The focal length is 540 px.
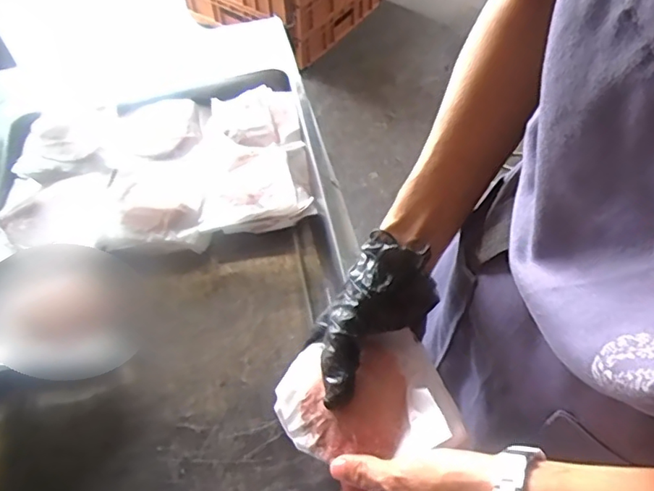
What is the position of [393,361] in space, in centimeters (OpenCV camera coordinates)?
(4.7, 8.1, 37.9)

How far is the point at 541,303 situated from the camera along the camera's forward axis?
25.4 centimetres

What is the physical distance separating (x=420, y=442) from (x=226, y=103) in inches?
20.39

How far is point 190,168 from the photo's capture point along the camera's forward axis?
2.126 ft

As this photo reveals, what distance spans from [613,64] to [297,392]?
0.279 meters

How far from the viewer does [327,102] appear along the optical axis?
5.947 ft

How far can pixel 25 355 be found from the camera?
497mm

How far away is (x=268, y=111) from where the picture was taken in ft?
2.233

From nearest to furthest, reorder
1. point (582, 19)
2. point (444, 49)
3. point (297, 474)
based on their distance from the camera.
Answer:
1. point (582, 19)
2. point (297, 474)
3. point (444, 49)

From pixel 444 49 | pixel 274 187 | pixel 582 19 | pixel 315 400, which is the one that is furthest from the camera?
pixel 444 49

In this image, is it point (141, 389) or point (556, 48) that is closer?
point (556, 48)

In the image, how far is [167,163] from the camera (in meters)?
0.652

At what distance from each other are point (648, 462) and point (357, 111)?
1.589 m

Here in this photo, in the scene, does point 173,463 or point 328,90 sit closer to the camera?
point 173,463

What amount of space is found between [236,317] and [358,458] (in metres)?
0.270

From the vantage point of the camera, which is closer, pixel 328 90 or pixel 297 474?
pixel 297 474

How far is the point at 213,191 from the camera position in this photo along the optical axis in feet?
2.041

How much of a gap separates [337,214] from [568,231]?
0.395 m

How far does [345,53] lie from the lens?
76.34 inches

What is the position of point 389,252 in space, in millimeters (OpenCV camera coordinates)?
(43, 5, 372)

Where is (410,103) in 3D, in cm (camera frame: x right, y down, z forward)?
(25.8, -43.9, 166.6)

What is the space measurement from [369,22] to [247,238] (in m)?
1.618

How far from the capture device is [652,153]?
0.639ft
